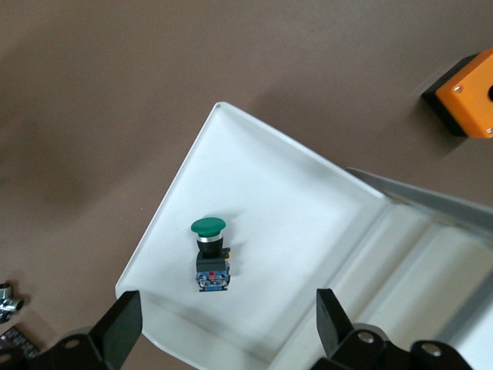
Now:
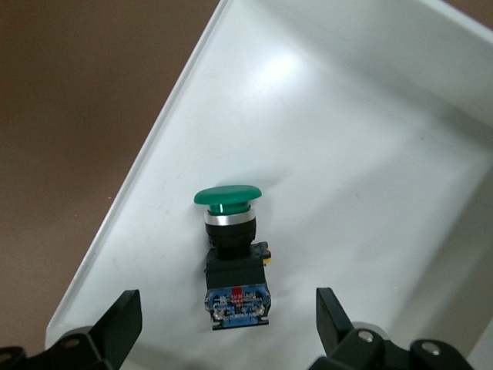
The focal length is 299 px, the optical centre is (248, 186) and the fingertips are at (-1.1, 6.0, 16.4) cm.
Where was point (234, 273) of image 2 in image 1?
[210, 265]
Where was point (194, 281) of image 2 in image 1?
[191, 266]
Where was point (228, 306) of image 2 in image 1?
[207, 280]
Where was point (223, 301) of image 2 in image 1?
[204, 278]
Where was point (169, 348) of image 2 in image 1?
[178, 299]
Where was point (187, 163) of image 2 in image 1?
[188, 204]
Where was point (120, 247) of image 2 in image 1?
[152, 246]
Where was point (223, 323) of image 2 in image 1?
[205, 288]
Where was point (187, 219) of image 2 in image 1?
[188, 233]
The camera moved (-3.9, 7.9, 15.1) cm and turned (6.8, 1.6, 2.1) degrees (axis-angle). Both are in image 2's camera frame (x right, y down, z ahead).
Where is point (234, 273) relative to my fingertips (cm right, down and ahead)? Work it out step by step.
Same point in image 1: (210, 265)
Lens distortion: small
Without the rotation = (210, 265) rotated by (-6.8, -1.6, -2.1) degrees = (203, 306)
Parallax in y = 306 - 273 = 33 px
Pixels from centre = 306 - 186 = 120 px
Depth = (focal length * move down - pixels from centre * move ahead) / parallax = (299 * 7.9 - 120 * 15.1) / 33 = (2362.1 - 1812) / 33 = 550.1 / 33 = 16.7 cm
Right of the camera = (x - centre x) * depth / focal length = (234 - 248) * 16.7 / 299 = -0.8 cm
Down from the camera = (y - centre y) * depth / focal length = (273 - 186) * 16.7 / 299 = 4.9 cm
Offset = (right, down, depth) - fingertips = (-0.8, 4.9, 16.7) - (-1.1, 6.0, 16.4) = (0.3, -1.1, 0.3) cm
Between the fingers? maybe
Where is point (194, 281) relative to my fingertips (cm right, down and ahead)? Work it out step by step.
Same point in image 1: (191, 266)
Lens distortion: small
Without the rotation = (191, 266) rotated by (-6.8, -1.6, -2.1) degrees = (184, 308)
Parallax in y = 308 - 281 = 27 px
Pixels from centre = 308 - 186 = 122 px
Depth = (focal length * move down - pixels from centre * move ahead) / parallax = (299 * 7.9 - 122 * 15.1) / 27 = (2362.1 - 1842.2) / 27 = 519.9 / 27 = 19.3 cm
Right of the camera = (x - centre x) * depth / focal length = (194 - 248) * 19.3 / 299 = -3.5 cm
Down from the camera = (y - centre y) * depth / focal length = (281 - 186) * 19.3 / 299 = 6.1 cm
Offset = (right, down, depth) - fingertips = (-3.5, 6.1, 19.3) - (-1.1, 6.0, 16.4) = (-2.4, 0.1, 2.9) cm
Between the fingers? no
